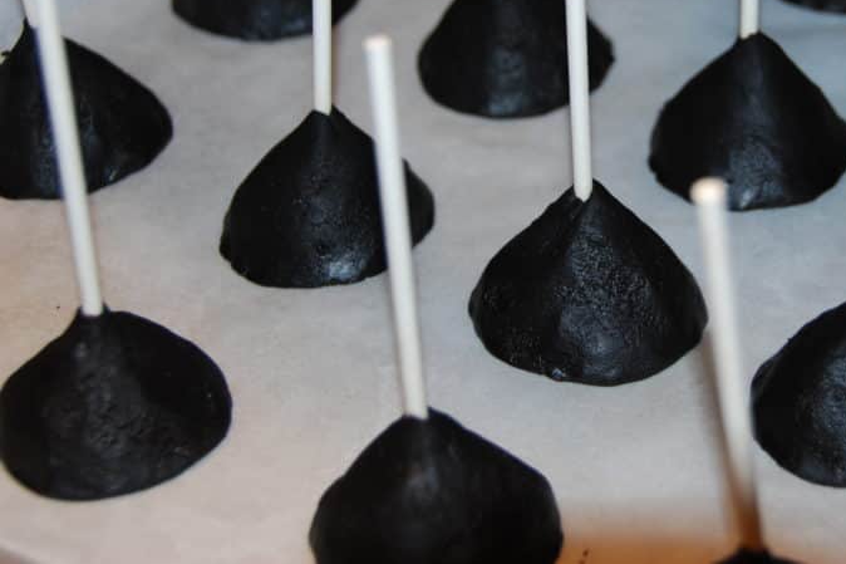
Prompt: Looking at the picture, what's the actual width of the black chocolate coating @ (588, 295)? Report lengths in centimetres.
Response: ~5 centimetres

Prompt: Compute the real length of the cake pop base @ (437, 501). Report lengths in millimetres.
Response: ~42 millimetres

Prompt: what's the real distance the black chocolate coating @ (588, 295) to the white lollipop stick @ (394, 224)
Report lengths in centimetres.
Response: ~11 centimetres

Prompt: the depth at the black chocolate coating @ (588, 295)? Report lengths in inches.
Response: ~23 inches

